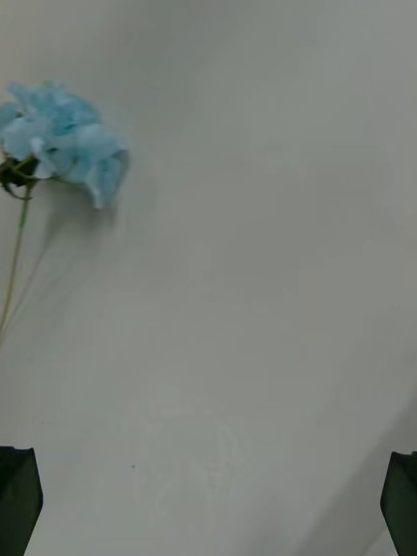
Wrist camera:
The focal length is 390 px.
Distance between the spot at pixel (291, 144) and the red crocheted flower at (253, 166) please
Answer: Not in frame
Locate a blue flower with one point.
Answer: (61, 140)
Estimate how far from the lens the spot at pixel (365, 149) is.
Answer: Approximately 286 millimeters
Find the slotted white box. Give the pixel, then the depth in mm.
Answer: Not found
